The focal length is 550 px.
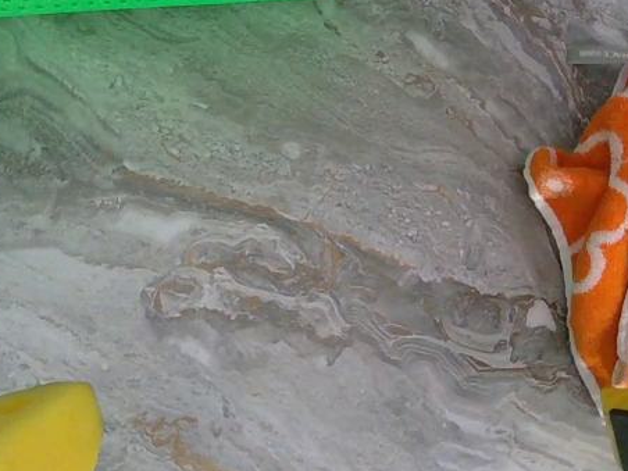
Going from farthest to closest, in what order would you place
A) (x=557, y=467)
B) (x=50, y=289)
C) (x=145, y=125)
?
1. (x=557, y=467)
2. (x=145, y=125)
3. (x=50, y=289)

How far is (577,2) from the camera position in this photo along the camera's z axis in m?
0.373

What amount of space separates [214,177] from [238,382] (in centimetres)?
10.4

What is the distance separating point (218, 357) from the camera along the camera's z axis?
0.901 feet

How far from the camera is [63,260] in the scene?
0.265 m

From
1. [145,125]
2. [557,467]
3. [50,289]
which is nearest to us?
[50,289]

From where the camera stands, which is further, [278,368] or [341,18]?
[341,18]

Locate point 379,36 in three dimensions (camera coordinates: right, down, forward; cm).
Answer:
(4.1, -12.2, 32.7)

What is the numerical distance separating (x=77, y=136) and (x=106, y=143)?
1.4 centimetres

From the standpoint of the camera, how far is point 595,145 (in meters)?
0.308

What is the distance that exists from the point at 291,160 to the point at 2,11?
150 millimetres

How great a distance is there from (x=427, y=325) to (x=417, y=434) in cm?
5.7

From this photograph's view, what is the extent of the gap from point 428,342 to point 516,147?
13.8cm

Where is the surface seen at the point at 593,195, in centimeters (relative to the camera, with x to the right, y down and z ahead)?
(16.3, -2.3, 30.2)

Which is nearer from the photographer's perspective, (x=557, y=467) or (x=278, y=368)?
(x=278, y=368)

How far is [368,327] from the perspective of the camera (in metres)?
0.296

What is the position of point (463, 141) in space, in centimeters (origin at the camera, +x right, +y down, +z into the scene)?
(9.3, -5.9, 33.0)

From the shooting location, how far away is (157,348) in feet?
0.881

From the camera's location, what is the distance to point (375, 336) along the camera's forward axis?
0.296m

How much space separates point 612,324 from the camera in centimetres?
30.3

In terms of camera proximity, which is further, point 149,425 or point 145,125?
point 145,125

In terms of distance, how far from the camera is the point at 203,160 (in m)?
0.288

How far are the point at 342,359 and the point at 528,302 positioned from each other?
12.2 cm
